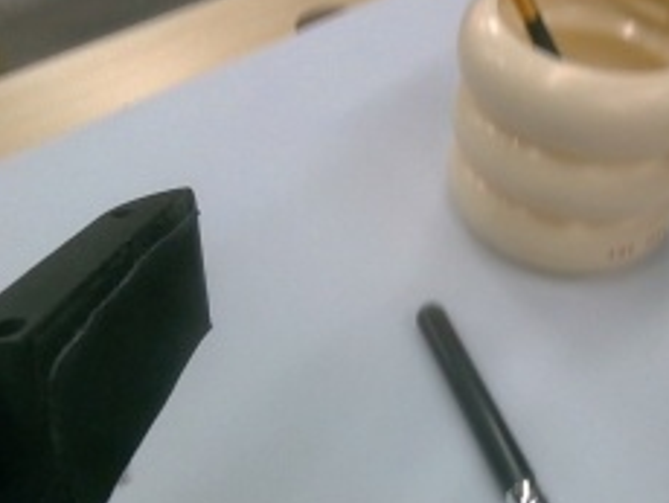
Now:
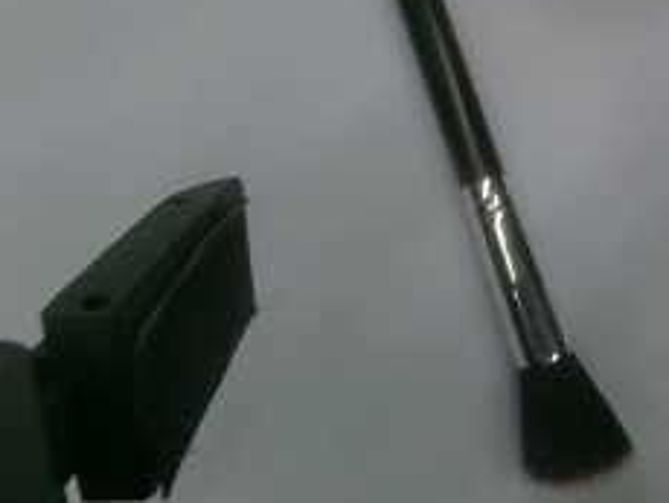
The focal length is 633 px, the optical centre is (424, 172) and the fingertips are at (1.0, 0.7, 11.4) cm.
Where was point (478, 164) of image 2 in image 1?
[515, 470]
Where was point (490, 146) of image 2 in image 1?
[521, 455]
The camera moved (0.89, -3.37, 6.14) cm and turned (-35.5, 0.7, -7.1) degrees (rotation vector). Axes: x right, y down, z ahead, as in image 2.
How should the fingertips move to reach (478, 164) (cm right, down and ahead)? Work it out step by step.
Same point in image 1: (515, 470)
Lens distortion: small
Without the rotation = (515, 470) rotated by (35.5, -0.7, 7.1) degrees = (489, 66)
Parallax in y = 66 - 164 = -98 px
Pixels from centre = 66 - 172 = -106 px
Depth = (focal length * move down - pixels from centre * move ahead) / parallax = (633 * (-3.37) - (-106) * 6.14) / (-98) = (-2133.21 - (-650.84)) / (-98) = -1482.37 / (-98) = 15.1 cm
Right of the camera = (x - centre x) * depth / focal length = (478 - 424) * 15.1 / 633 = 1.3 cm
Down from the camera = (y - centre y) * depth / focal length = (164 - 172) * 15.1 / 633 = -0.2 cm
Offset = (right, down, depth) - fingertips = (1.3, -0.2, 15.1) - (1.0, 0.7, 11.4) = (0.3, -0.9, 3.7) cm
Between the fingers? no
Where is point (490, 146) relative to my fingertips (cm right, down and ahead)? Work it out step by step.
Same point in image 1: (521, 455)
Lens distortion: small
Without the rotation = (521, 455) rotated by (35.5, -0.7, 7.1) degrees = (497, 54)
Parallax in y = 54 - 146 = -92 px
Pixels from centre = 54 - 172 = -118 px
Depth = (focal length * move down - pixels from centre * move ahead) / parallax = (633 * (-3.37) - (-118) * 6.14) / (-92) = (-2133.21 - (-724.52)) / (-92) = -1408.69 / (-92) = 15.3 cm
Right of the camera = (x - centre x) * depth / focal length = (490 - 424) * 15.3 / 633 = 1.6 cm
Down from the camera = (y - centre y) * depth / focal length = (146 - 172) * 15.3 / 633 = -0.6 cm
Offset = (right, down, depth) - fingertips = (1.6, -0.6, 15.3) - (1.0, 0.7, 11.4) = (0.6, -1.3, 3.9) cm
Between the fingers? no
